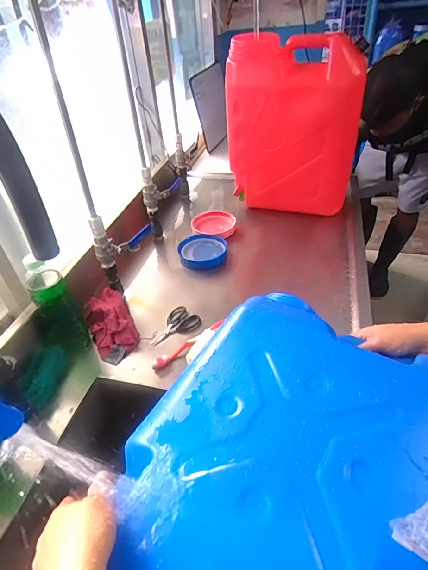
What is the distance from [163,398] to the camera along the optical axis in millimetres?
431

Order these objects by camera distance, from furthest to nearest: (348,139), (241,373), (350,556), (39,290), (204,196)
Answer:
(204,196) > (348,139) > (39,290) > (241,373) > (350,556)

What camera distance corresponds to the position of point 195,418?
0.394 m

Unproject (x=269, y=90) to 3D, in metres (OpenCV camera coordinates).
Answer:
(0.126, -0.441, 0.825)

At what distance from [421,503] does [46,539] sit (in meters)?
0.324

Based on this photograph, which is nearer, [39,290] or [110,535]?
[110,535]

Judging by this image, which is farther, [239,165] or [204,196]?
[204,196]

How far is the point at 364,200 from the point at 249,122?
1.146 meters

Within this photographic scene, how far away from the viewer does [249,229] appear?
39.76 inches

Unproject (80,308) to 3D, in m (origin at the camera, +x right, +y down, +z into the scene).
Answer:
(-0.296, 0.053, 0.806)

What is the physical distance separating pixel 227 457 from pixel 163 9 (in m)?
1.422

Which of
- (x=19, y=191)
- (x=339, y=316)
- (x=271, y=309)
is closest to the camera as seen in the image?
(x=19, y=191)

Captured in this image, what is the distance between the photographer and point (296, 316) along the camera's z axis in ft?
1.644

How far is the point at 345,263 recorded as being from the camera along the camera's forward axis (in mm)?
842

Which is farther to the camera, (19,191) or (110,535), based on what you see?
(110,535)

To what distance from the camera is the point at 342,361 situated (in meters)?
0.422

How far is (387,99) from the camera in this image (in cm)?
107.6

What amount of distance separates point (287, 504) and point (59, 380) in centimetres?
47.4

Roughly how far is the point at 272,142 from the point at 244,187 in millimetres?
159

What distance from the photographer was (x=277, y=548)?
29.4 cm

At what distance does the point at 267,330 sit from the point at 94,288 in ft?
1.559

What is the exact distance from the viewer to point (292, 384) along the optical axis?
403 mm

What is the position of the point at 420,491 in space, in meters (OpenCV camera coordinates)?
(0.181, 0.181, 0.318)
